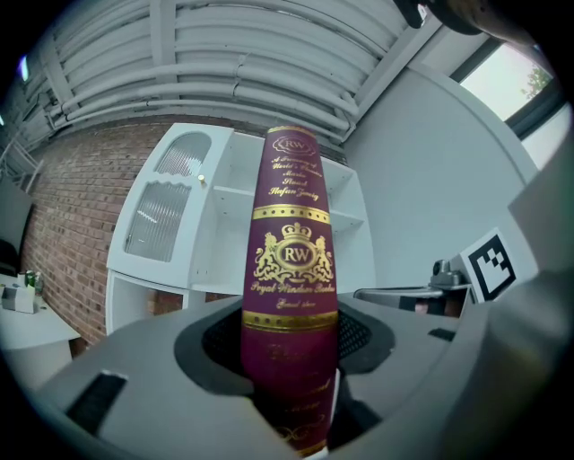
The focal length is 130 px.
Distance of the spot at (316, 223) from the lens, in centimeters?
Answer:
about 8.6 centimeters
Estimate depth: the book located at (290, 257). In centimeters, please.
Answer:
about 7.4 centimeters
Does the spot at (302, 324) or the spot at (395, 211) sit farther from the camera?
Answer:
the spot at (395, 211)
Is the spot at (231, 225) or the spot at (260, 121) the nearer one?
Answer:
the spot at (231, 225)
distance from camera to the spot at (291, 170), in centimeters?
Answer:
about 9.8 centimeters
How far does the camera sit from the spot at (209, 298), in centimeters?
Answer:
about 54.5 centimeters
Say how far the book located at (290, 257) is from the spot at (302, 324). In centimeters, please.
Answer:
about 3.8 centimeters
